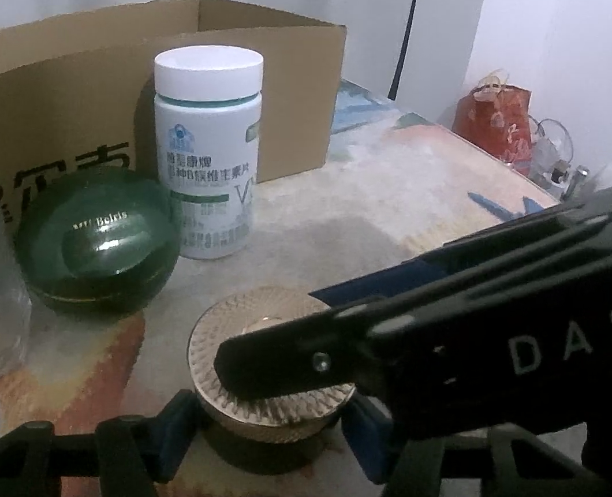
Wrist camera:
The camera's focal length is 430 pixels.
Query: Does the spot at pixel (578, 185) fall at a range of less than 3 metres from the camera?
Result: yes
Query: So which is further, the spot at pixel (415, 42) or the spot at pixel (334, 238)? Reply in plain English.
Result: Of the spot at pixel (415, 42) and the spot at pixel (334, 238), the more distant from the viewpoint is the spot at pixel (415, 42).
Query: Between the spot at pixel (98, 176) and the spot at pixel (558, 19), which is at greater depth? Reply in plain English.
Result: Out of the spot at pixel (98, 176) and the spot at pixel (558, 19), the one further from the camera is the spot at pixel (558, 19).
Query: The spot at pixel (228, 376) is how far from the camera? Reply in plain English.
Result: The depth at the spot at pixel (228, 376) is 0.12 metres.
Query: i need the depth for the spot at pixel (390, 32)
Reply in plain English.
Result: The distance between the camera and the spot at pixel (390, 32) comes out to 1.35 metres.
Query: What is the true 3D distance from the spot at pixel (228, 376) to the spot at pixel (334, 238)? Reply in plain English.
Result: Straight-line distance, the spot at pixel (228, 376) to the spot at pixel (334, 238): 0.16 metres.
